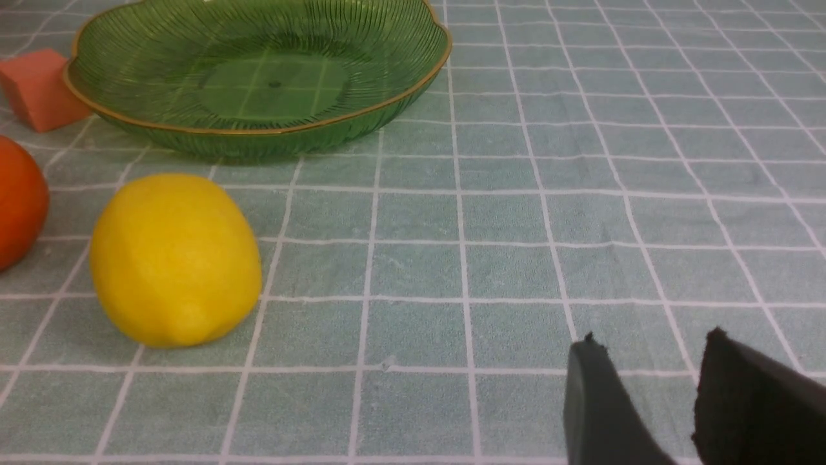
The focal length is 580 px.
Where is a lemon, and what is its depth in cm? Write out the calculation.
Location: (175, 258)
Edge pixels: (157, 175), (191, 346)
Span in pixels = √((191 - 157)² + (346 - 175)²) = 174 px
True span ≈ 7.6 cm
Distance = focal length × true span / span in pixels = 580 × 7.6 / 174 = 25.3 cm
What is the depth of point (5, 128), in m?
0.39
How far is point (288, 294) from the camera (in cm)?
28.4
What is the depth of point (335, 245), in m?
0.31
